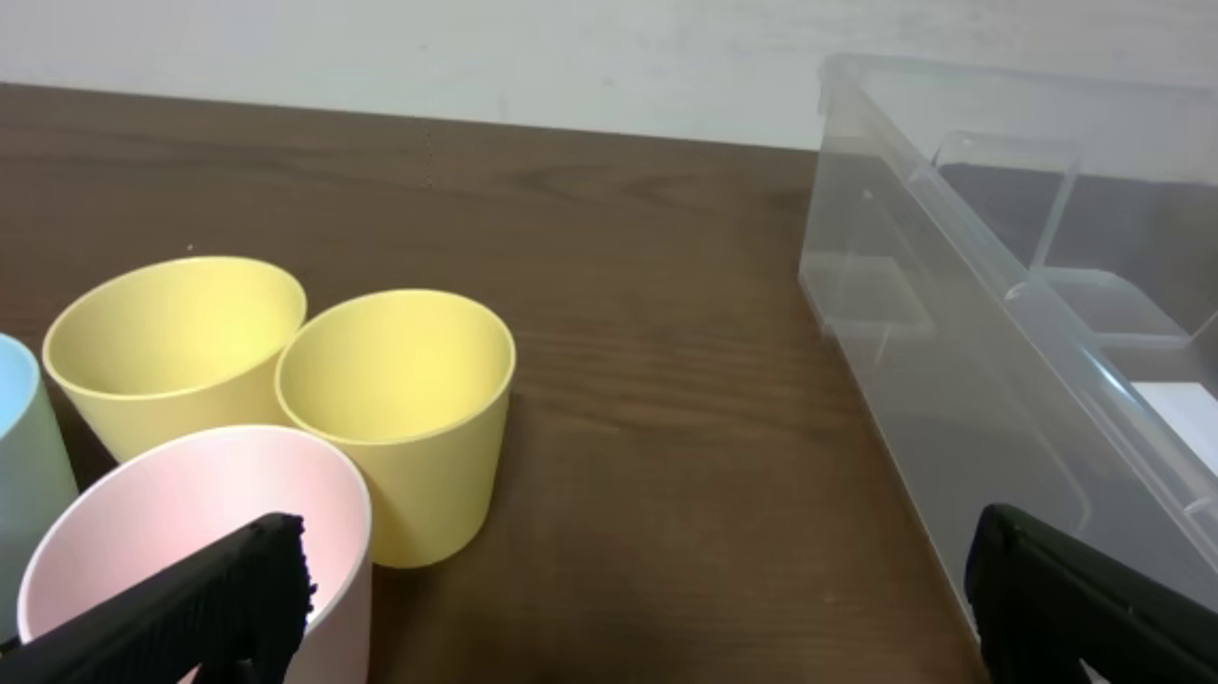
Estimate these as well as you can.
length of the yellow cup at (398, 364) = 3.7in
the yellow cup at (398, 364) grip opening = 2.5in
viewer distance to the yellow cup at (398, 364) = 10.8in
